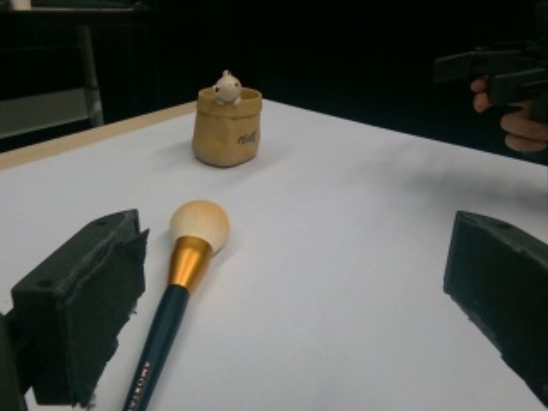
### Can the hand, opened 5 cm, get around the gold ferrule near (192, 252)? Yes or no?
yes

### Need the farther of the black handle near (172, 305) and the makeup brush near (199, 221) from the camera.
the makeup brush

